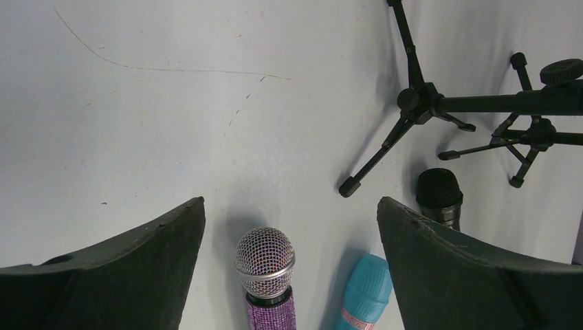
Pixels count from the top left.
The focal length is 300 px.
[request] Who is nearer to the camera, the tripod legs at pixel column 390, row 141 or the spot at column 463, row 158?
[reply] The tripod legs at pixel column 390, row 141
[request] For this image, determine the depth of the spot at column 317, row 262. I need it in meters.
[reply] 0.307 meters
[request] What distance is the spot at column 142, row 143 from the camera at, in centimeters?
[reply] 21.4 centimeters
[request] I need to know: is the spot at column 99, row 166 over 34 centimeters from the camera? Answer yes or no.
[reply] No
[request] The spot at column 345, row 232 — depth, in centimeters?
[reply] 31.8 centimeters
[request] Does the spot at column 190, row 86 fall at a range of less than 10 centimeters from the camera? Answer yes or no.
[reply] No
